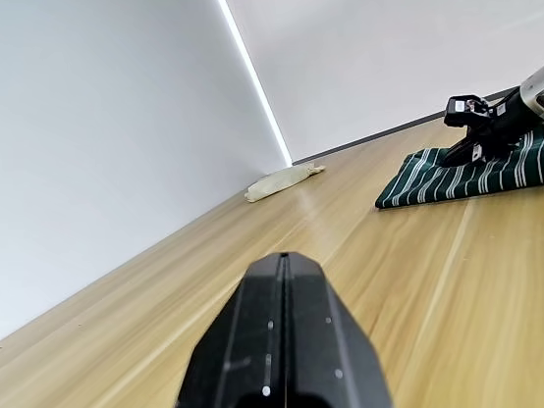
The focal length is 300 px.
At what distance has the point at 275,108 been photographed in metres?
1.05

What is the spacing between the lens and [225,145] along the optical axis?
3.135 ft

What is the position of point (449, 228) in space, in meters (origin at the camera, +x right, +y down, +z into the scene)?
(0.185, 0.025, 0.305)

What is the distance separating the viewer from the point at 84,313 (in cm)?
48.9

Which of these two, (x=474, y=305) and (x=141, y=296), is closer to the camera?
(x=474, y=305)

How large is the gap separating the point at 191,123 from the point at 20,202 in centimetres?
46.4

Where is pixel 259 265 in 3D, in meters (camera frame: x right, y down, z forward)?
(-0.003, 0.017, 0.083)

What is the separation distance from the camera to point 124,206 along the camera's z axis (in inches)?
28.69

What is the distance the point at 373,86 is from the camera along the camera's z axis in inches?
34.78

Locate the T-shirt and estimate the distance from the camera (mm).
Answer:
(472, 172), 364 mm

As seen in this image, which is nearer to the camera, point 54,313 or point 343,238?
point 343,238

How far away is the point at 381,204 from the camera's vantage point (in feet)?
1.35

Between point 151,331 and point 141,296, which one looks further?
point 141,296

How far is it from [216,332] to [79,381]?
0.35 metres

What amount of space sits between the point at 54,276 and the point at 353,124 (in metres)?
0.86

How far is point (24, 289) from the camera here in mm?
547

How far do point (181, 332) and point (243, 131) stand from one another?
785 millimetres

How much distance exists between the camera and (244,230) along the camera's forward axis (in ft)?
1.86
